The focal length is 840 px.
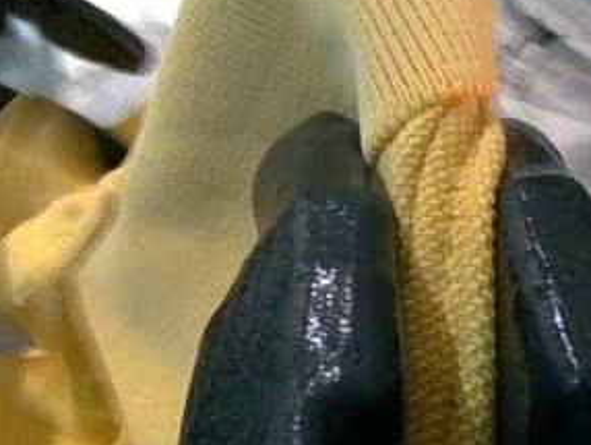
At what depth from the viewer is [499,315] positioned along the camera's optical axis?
67 millimetres

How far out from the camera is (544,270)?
0.06 metres

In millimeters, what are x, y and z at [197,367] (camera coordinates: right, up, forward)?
(-7, -10, 63)

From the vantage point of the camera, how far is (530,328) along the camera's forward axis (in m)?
0.06

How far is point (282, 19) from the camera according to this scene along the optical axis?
98mm

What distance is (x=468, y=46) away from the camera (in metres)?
0.08

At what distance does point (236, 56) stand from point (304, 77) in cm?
1.1

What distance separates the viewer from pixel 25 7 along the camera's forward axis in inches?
13.78

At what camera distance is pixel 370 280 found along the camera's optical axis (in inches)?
2.48

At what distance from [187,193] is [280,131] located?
0.067 ft

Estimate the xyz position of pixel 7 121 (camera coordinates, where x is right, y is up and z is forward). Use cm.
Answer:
(-11.3, 4.0, 33.7)

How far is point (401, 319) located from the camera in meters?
0.07

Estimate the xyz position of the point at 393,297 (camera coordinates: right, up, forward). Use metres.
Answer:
(0.007, -0.005, 0.063)

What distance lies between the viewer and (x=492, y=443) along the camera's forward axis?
65mm
